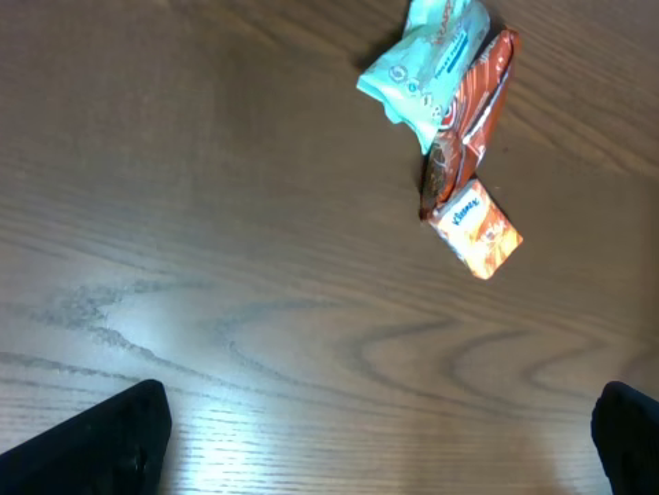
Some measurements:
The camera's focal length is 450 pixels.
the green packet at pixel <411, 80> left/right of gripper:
right
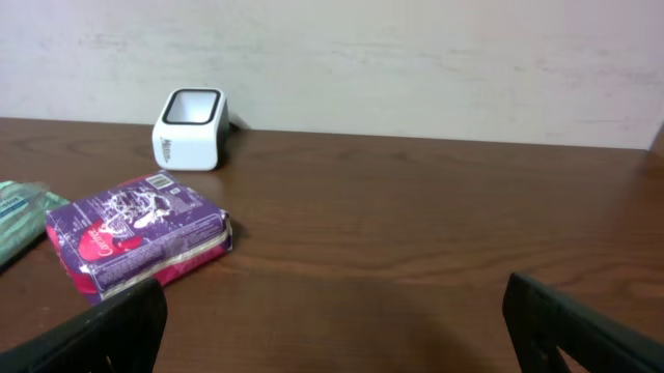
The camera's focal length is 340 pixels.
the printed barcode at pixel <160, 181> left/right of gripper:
left
